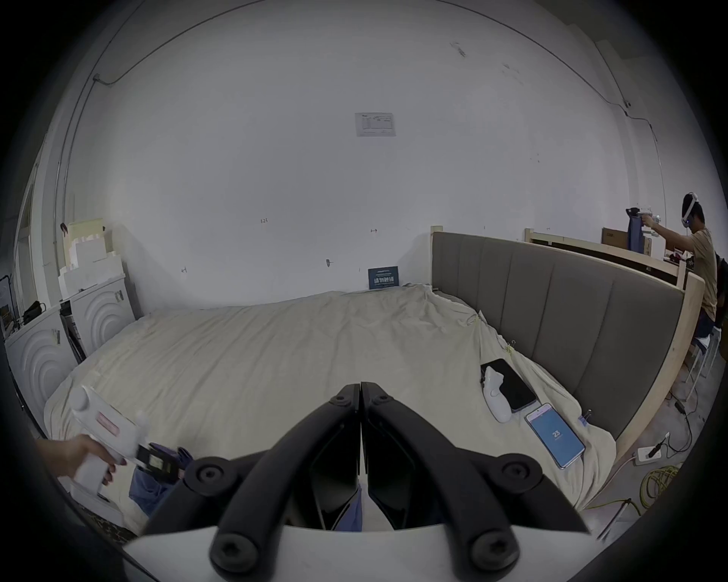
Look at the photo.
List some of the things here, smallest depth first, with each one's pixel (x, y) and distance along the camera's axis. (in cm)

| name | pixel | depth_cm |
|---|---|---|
| white plastic device | [498, 404] | 34.7 |
| black tablet | [518, 395] | 35.8 |
| dark blue box | [379, 278] | 125.0 |

